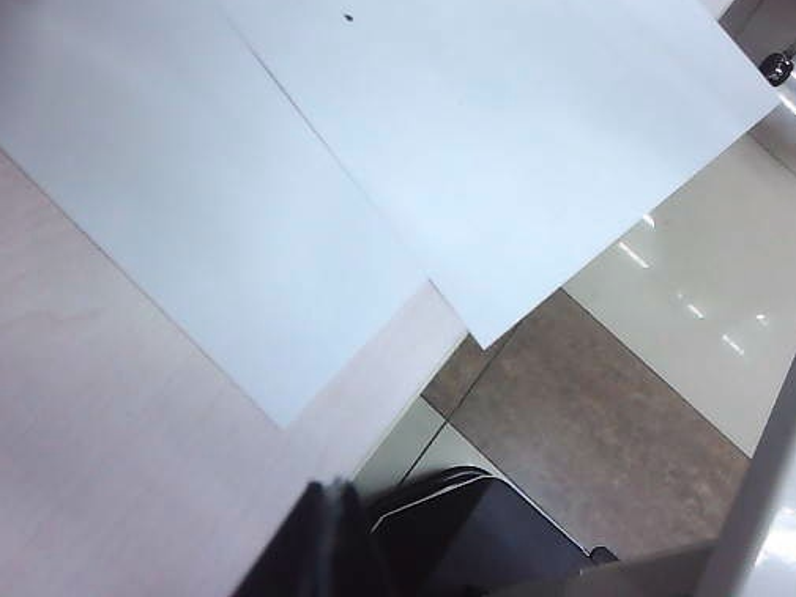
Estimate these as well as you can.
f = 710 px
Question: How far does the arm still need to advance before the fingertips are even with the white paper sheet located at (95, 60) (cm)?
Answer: 15.9cm

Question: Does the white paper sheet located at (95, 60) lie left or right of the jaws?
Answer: left

